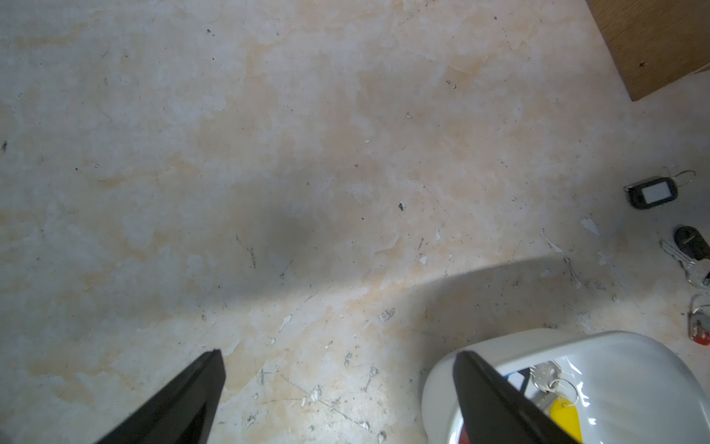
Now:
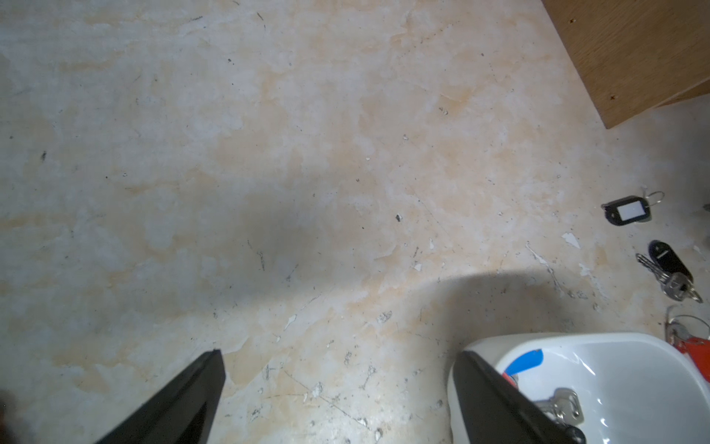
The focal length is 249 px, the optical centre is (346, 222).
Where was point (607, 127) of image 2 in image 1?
[633, 99]
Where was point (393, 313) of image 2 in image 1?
[396, 311]
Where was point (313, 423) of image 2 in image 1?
[312, 428]
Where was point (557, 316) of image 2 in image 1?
[572, 309]
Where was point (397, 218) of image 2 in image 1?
[400, 206]
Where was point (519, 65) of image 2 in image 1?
[536, 29]
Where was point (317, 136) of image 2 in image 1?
[310, 116]
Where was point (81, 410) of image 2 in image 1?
[64, 421]
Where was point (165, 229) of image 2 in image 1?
[145, 225]
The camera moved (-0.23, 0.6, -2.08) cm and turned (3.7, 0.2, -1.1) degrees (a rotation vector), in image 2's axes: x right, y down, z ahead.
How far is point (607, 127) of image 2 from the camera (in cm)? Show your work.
Match in image 1: (633, 99)
Lens distortion: small, but non-square pixels can throw off triangulation
Depth ≈ 27.8 cm
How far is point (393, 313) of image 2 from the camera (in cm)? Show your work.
Match in image 1: (396, 311)
Lens distortion: small
Corrected for the turn = (396, 311) rotated by (-3.7, -0.2, 1.1) degrees = (394, 330)
Parallax in y = 330 − 313 = 17 px
Pixels from centre = 330 − 222 = 108 px
Depth = (focal length × move down − pixels from centre × move ahead) / parallax = (249 × 0.6 − 108 × (-2.08)) / 17 = (149.4 − (-224.64)) / 17 = 374.04 / 17 = 22.0 cm
